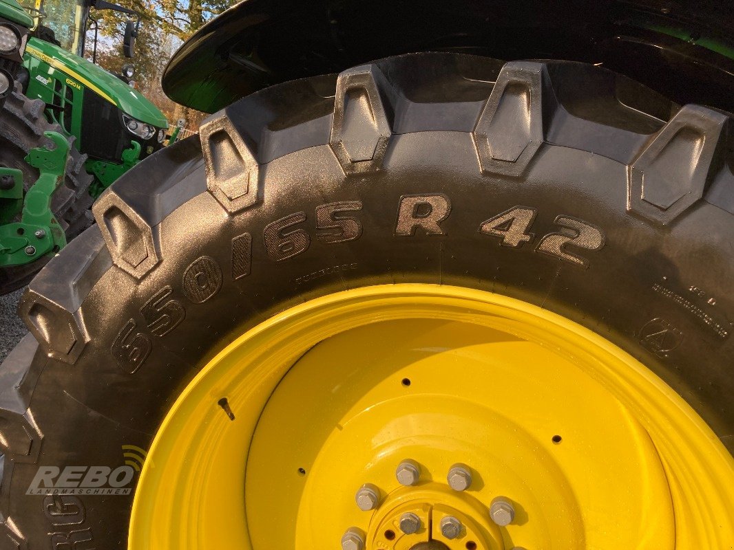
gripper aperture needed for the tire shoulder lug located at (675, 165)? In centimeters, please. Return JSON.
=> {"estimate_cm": 12}
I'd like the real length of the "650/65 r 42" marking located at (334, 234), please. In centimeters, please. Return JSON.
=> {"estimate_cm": 93}
